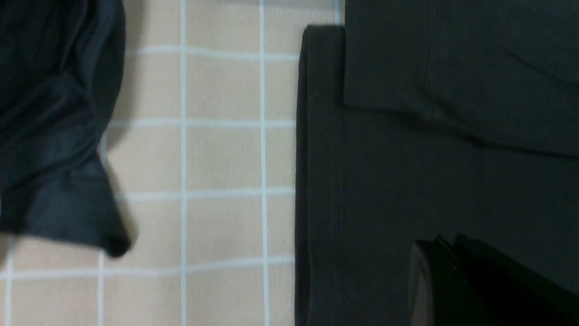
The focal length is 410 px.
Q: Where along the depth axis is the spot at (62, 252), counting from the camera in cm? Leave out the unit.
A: 22.2
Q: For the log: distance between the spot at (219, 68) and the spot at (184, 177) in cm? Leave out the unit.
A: 6.7
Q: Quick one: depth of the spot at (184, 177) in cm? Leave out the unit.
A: 23.1
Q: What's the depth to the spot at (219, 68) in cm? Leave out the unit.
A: 23.9
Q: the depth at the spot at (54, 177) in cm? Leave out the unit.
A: 21.6
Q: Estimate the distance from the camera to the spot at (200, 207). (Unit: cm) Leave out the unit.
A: 23.3
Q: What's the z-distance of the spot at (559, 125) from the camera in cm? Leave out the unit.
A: 25.5
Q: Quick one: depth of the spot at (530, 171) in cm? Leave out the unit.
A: 25.9
